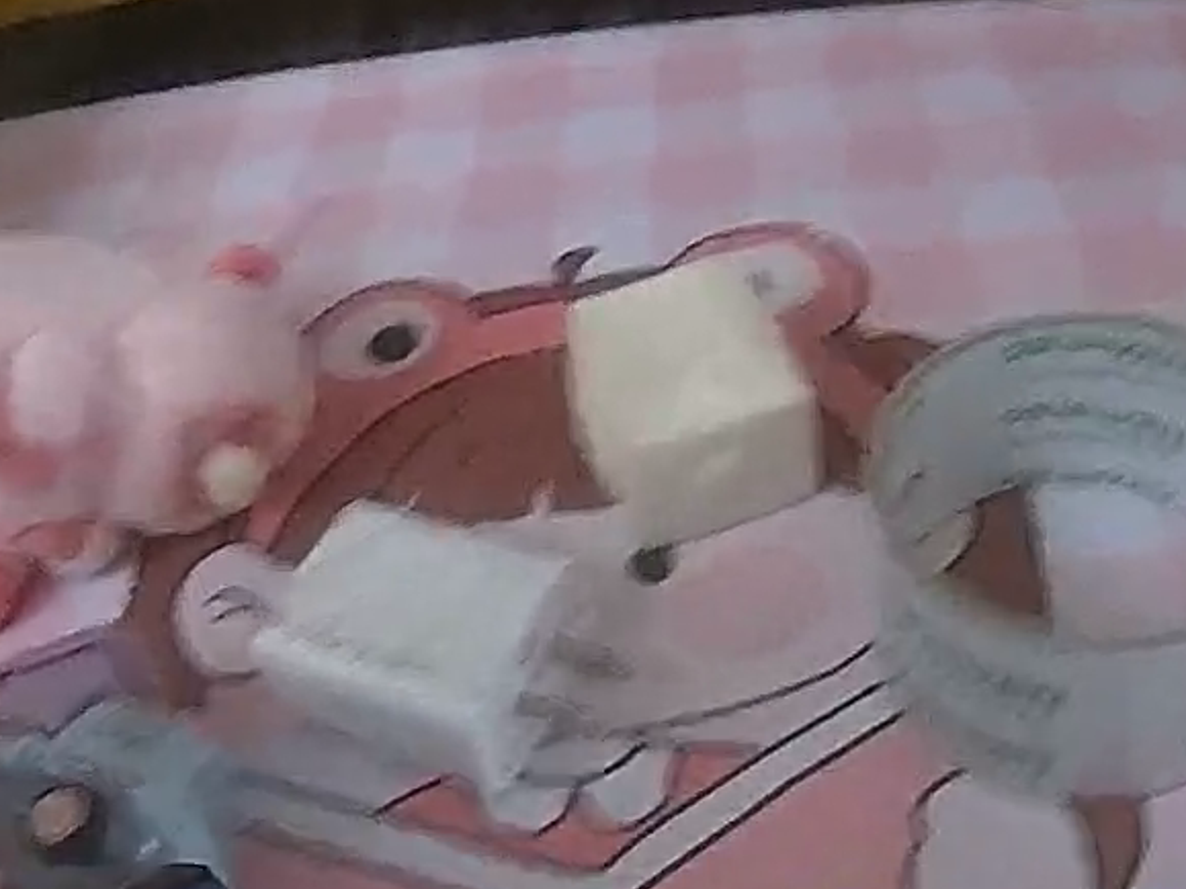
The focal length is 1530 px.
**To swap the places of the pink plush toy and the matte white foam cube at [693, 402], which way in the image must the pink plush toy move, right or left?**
Right.

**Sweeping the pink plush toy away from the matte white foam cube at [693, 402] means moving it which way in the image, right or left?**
Left.

